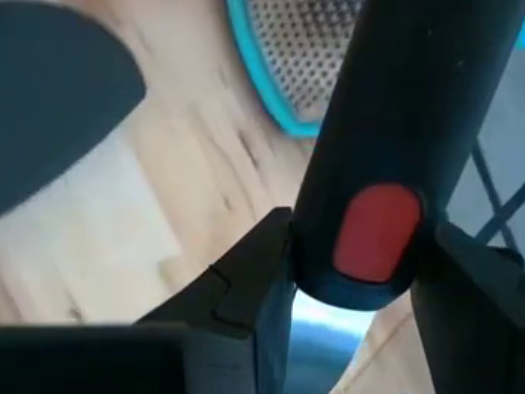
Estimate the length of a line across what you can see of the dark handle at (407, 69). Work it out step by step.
True span ≈ 2.5 cm
Endpoints: (351, 46), (489, 102)
Span in pixels = sqrt((489 - 351)^2 + (102 - 46)^2) = 149 px
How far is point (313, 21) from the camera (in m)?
0.320
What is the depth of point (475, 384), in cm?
6.9
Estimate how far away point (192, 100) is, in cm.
34.6
